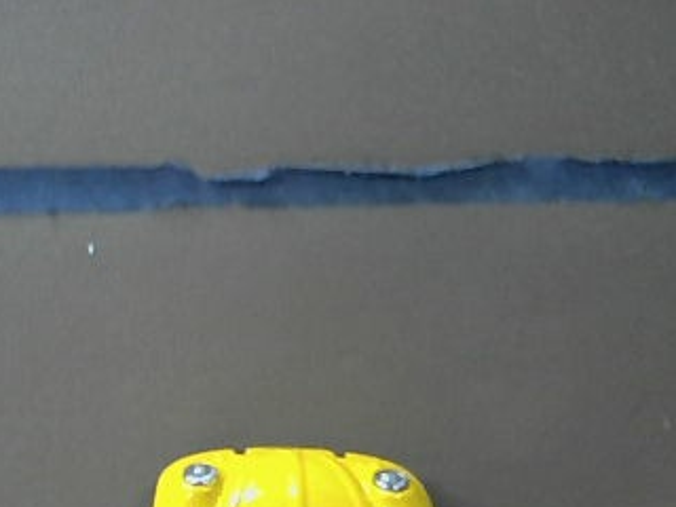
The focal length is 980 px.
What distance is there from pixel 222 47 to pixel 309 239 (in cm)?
4.3

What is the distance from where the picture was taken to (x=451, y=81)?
19.9 cm

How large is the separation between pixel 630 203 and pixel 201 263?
84 millimetres

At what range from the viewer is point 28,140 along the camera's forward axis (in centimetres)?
18.6

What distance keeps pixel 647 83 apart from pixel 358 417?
3.49 inches

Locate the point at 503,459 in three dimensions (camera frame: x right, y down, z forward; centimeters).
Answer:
(3.0, 3.8, 18.6)

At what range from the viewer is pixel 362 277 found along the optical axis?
18.9 cm

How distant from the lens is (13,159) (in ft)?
0.607

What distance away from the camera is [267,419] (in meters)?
0.182

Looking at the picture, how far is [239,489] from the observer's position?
0.151 meters

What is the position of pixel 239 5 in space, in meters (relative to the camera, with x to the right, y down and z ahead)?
(-0.020, -0.050, 0.197)

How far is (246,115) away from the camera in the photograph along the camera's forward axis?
0.192 meters

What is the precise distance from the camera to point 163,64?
192mm

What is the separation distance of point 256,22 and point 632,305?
9.1 centimetres

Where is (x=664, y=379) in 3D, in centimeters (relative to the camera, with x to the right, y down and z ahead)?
(6.0, 2.3, 19.2)

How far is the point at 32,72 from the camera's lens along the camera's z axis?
18.9 cm

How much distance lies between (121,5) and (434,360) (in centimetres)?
9.3

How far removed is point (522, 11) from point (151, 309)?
96mm
